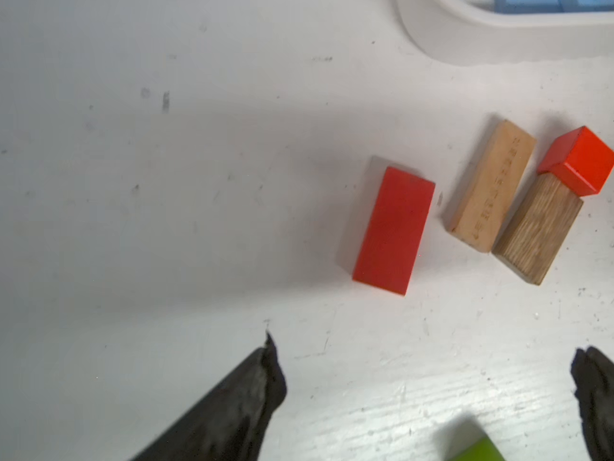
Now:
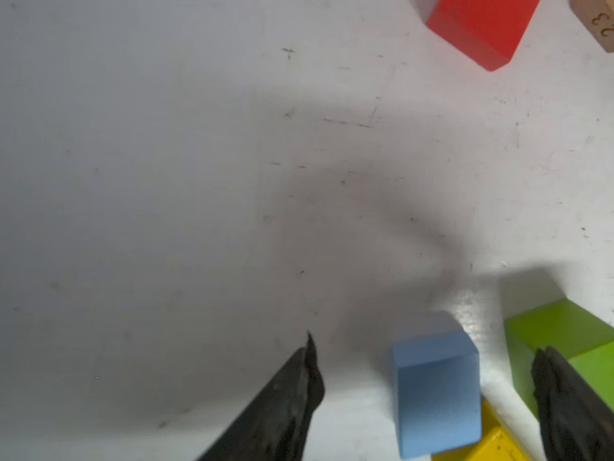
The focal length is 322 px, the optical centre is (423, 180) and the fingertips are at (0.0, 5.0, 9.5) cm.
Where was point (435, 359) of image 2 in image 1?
out of view
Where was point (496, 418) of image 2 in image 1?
out of view
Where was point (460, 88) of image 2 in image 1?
[381, 308]
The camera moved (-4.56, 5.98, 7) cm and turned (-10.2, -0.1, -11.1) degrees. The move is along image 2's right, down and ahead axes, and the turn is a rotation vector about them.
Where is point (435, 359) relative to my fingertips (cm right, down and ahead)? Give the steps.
In image 1: out of view, so can't triangulate
Depth ≈ 10.6 cm
Right of the camera ≈ 0.4 cm
Down from the camera ≈ 5.5 cm
From the fingertips = (right, down, depth) - fingertips = (0.4, 5.5, 10.6) - (0.0, 5.0, 9.5) = (0.4, 0.5, 1.1) cm
If I closed now, would that point be between the fingertips? maybe
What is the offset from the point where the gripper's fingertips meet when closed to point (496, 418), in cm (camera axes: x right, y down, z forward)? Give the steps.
In image 1: out of view, so can't triangulate
Depth ≈ 11.8 cm
Right of the camera ≈ 2.7 cm
Down from the camera ≈ 8.2 cm
From the fingertips = (right, down, depth) - fingertips = (2.7, 8.2, 11.8) - (0.0, 5.0, 9.5) = (2.7, 3.2, 2.3) cm
If I closed now, would that point be between the fingertips? no
